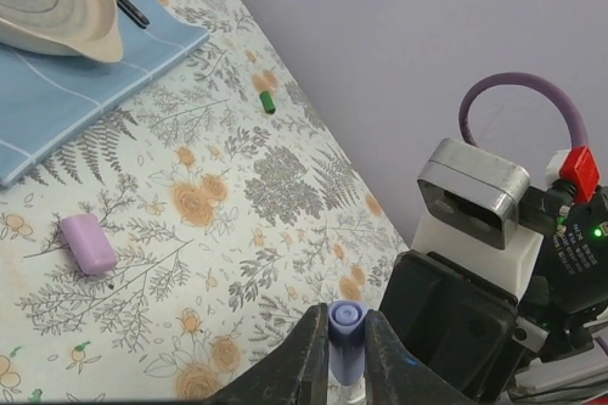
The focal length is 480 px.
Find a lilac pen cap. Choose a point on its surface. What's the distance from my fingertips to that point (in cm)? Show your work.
Where the fingertips would meet: pixel (346, 318), depth ≈ 14.9 cm
Lilac pen cap: pixel (90, 247), depth ≈ 30.9 cm
Forward = object depth - fingertip depth = 30.9 - 14.9 = 16.0 cm
Right of the fingertips ≈ -16.8 cm
Down from the fingertips ≈ -2.7 cm
Distance = √(forward² + right² + down²) = √(16.0² + (-16.8)² + (-2.7)²) = 23.4 cm
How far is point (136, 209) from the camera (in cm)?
37.7
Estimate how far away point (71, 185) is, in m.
0.340
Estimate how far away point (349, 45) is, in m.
0.739
